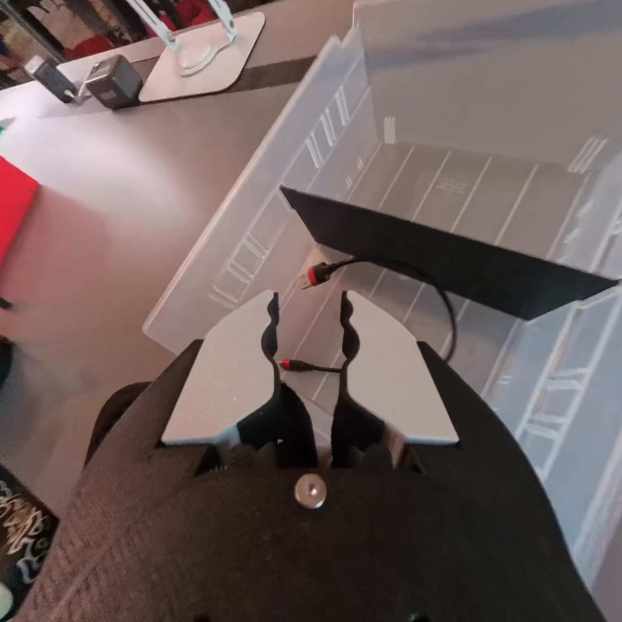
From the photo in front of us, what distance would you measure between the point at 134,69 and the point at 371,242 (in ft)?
1.970

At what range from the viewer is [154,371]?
278 mm

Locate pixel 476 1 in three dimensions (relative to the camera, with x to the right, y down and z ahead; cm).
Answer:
(10.0, -18.7, 15.8)

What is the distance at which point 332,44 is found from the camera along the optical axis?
0.184 metres

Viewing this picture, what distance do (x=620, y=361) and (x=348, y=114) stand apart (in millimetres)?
240

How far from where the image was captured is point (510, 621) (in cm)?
3.7

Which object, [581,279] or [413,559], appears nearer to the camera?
[413,559]

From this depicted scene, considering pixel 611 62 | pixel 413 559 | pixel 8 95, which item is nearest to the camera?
pixel 413 559

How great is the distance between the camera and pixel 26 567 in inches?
9.76

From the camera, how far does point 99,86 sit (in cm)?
45.9

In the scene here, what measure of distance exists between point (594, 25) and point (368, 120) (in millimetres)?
148

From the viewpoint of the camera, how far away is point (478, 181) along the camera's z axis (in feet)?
0.742

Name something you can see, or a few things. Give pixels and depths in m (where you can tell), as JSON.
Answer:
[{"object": "usb cable", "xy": [454, 323]}, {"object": "black divider", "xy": [437, 245], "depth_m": 0.160}, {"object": "small plug", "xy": [293, 365], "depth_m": 0.223}]

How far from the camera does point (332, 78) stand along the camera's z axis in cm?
19.6

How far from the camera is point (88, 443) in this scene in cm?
25.5

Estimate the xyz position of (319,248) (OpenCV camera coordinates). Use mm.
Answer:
(9, -62, 257)

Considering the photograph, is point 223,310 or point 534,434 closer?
point 534,434

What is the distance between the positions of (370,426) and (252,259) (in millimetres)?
165
